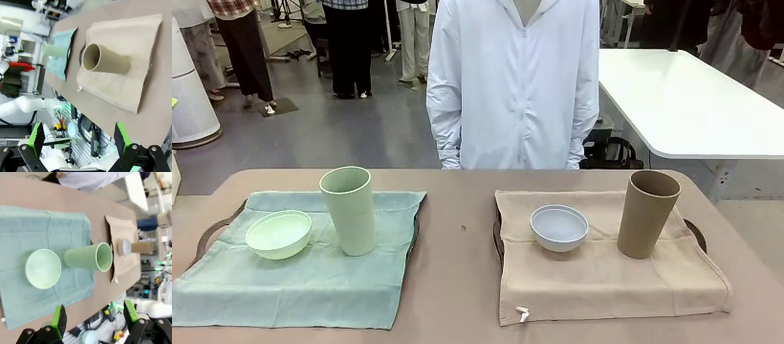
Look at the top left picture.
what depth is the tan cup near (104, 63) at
36.8 centimeters.
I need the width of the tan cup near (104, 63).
7.4 centimeters.
